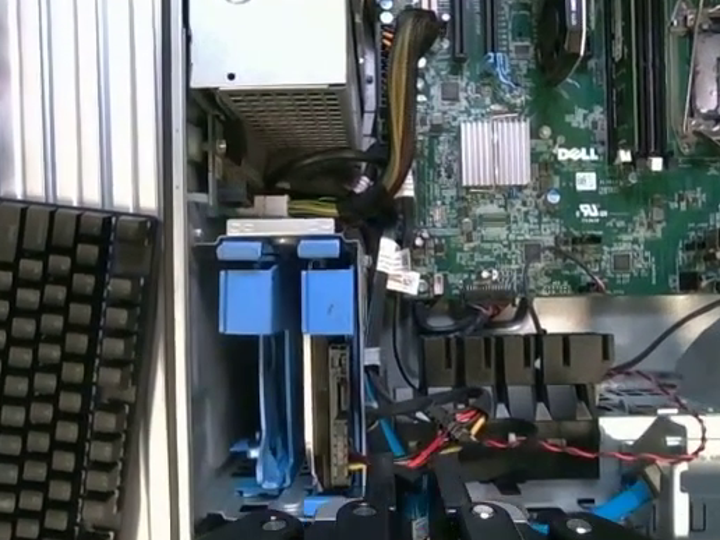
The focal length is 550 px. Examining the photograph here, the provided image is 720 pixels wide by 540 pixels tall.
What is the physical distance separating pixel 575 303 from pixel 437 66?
0.601ft

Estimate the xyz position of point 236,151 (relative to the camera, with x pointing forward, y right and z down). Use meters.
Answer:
(0.263, -0.058, -0.056)

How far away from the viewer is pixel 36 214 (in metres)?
0.36

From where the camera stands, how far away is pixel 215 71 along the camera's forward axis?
223mm

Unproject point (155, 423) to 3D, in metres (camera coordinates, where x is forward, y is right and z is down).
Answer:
(0.382, -0.144, 0.108)

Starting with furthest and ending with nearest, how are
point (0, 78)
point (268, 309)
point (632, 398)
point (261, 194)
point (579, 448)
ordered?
point (0, 78), point (632, 398), point (261, 194), point (579, 448), point (268, 309)

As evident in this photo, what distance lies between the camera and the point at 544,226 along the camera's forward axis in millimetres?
361

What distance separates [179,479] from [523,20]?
345mm

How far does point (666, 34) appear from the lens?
1.192ft

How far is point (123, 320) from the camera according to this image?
1.158ft

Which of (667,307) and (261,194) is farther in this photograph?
(667,307)

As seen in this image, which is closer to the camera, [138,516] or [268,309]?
[268,309]

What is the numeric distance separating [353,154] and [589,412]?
18.0 centimetres

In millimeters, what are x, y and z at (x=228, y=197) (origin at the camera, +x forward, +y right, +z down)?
(245, -58, -32)

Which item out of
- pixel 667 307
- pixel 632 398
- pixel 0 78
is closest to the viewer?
pixel 632 398

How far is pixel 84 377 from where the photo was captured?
0.35 metres

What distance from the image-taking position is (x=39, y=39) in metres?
0.41

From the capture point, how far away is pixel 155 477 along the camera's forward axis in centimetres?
38.1

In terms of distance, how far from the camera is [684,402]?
0.30 m

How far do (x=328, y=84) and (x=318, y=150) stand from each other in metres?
0.09

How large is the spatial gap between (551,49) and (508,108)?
50mm

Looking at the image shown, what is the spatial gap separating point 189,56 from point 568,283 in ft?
0.86

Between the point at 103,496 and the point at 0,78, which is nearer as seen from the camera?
the point at 103,496
